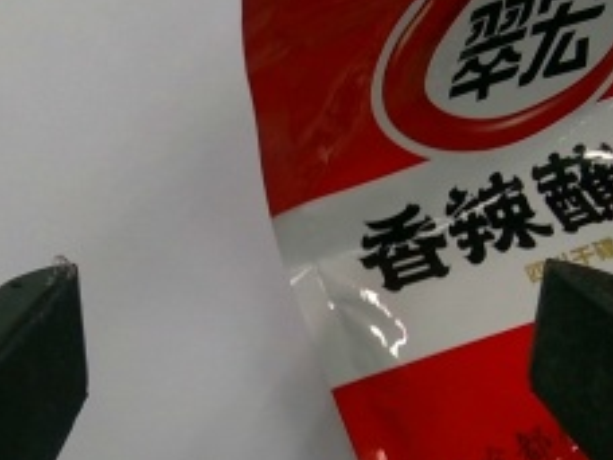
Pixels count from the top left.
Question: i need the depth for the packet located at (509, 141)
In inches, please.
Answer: 7.4 inches

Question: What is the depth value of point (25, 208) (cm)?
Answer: 25.4 centimeters

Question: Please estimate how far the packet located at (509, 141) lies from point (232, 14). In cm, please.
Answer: 19.4 centimeters

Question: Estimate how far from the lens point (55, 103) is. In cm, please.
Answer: 29.5 centimeters

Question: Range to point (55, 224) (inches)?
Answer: 9.7 inches

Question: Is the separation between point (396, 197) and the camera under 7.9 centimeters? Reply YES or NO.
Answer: NO

